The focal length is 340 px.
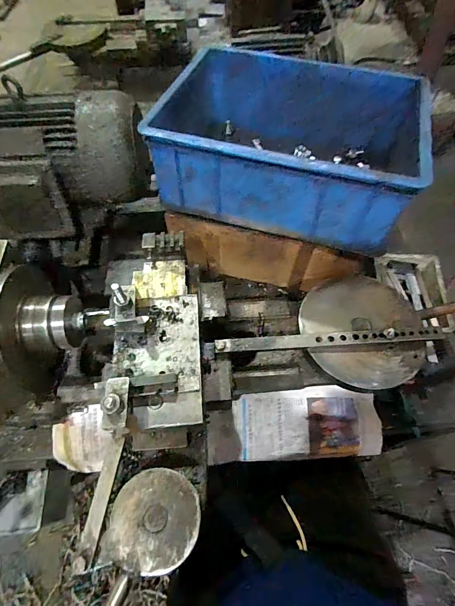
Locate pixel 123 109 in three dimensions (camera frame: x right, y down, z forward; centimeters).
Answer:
(-17.8, -33.1, 58.0)

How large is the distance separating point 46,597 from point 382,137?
151.5 cm

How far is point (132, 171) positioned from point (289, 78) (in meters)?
0.34

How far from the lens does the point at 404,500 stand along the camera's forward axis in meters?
1.15

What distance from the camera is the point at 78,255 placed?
65.3 cm

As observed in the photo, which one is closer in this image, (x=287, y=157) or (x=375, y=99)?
(x=287, y=157)

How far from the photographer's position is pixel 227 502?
0.52 meters

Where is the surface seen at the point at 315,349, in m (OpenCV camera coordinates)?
(0.129, 0.069, 0.496)

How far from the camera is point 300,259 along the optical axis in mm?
622

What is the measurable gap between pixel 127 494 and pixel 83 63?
1247mm

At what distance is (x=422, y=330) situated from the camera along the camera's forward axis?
504 millimetres

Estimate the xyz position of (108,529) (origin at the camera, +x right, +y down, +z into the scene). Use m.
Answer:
(-0.130, 0.247, 0.371)

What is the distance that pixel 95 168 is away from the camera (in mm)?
590

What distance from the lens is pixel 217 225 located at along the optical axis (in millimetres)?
605

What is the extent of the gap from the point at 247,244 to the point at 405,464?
1028 mm

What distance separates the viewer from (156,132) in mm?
478

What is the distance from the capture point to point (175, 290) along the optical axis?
0.54m

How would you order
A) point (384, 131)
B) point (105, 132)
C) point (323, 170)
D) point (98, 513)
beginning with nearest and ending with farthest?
point (98, 513)
point (323, 170)
point (105, 132)
point (384, 131)

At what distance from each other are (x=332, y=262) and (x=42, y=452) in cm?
60.6

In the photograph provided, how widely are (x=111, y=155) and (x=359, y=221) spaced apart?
415mm

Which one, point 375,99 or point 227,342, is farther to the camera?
point 375,99

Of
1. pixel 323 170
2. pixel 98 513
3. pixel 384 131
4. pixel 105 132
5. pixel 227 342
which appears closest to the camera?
pixel 98 513

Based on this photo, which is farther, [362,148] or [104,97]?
[362,148]
